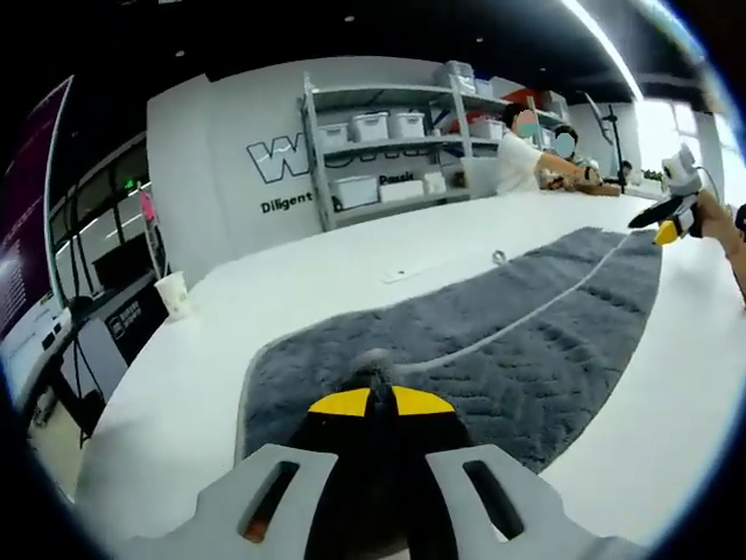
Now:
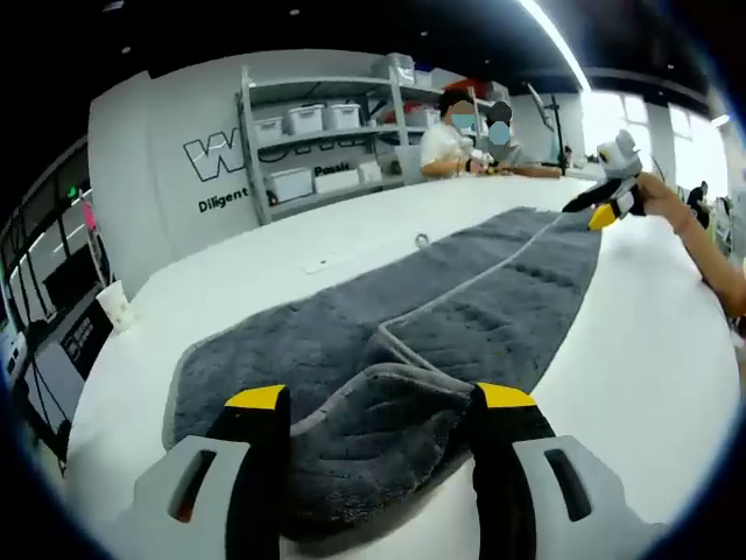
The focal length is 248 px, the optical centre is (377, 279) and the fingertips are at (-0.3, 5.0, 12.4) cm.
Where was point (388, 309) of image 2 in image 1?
[474, 324]
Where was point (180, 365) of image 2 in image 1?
[252, 365]
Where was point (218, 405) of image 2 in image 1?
[297, 407]
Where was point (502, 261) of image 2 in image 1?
[577, 283]
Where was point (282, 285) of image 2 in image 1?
[356, 290]
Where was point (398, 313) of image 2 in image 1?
[486, 328]
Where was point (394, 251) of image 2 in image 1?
[472, 266]
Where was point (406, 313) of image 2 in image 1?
[496, 330]
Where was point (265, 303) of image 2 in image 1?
[341, 308]
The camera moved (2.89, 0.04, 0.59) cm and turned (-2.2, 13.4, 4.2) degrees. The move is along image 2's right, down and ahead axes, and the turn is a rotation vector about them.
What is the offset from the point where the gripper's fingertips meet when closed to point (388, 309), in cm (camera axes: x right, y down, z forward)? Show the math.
Match in image 1: (474, 324)
Lens distortion: too large to triangulate
Estimated depth ≈ 22.3 cm
Right of the camera = (x - centre x) * depth / focal length = (388 - 377) * 22.3 / 248 = 1.0 cm
Down from the camera = (y - centre y) * depth / focal length = (309 - 279) * 22.3 / 248 = 2.7 cm
Offset = (right, down, depth) - fingertips = (1.0, 2.7, 22.3) - (-0.3, 5.0, 12.4) = (1.3, -2.3, 9.9) cm
Between the fingers? no
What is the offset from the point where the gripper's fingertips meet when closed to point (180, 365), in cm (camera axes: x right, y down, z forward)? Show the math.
Match in image 1: (252, 365)
Lens distortion: too large to triangulate
Estimated depth ≈ 18.0 cm
Right of the camera ≈ -20.1 cm
Down from the camera ≈ 8.7 cm
Offset = (right, down, depth) - fingertips = (-20.1, 8.7, 18.0) - (-0.3, 5.0, 12.4) = (-19.8, 3.7, 5.6) cm
Between the fingers? no
